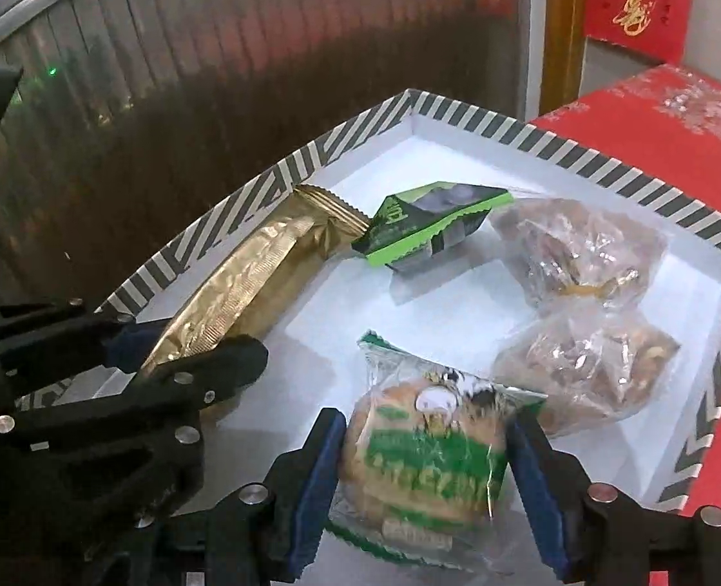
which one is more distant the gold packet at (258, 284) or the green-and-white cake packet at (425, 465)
The gold packet
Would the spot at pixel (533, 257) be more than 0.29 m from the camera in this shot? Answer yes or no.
No
